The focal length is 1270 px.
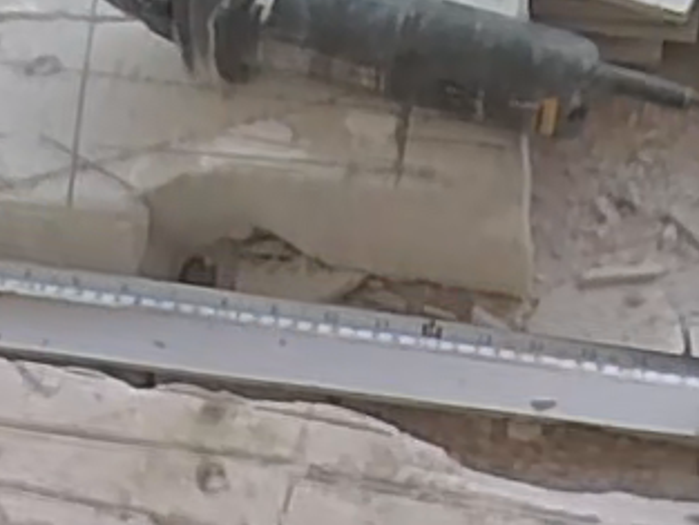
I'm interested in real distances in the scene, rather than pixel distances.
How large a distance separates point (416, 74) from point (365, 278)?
13.8cm

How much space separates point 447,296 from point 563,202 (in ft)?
0.318

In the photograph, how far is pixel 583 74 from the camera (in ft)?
2.029

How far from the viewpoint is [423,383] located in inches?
26.00

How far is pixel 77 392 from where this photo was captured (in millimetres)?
603

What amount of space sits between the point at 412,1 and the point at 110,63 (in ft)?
0.602

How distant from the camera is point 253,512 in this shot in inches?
22.20

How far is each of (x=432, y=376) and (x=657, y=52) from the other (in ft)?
0.856

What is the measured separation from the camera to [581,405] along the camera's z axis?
64.2 cm

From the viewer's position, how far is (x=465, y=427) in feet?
2.189

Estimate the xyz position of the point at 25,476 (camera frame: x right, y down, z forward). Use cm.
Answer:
(-14.3, 9.4, 58.5)

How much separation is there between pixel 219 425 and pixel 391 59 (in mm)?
196

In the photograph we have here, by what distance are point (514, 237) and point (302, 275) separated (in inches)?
4.95

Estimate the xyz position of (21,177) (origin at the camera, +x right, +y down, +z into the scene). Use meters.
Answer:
(-0.170, -0.045, 0.672)

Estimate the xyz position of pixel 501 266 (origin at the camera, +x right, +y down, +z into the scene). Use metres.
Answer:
(0.083, 0.002, 0.693)

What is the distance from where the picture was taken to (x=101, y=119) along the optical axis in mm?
692

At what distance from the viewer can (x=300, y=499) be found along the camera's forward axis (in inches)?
22.15

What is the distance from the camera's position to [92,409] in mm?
597
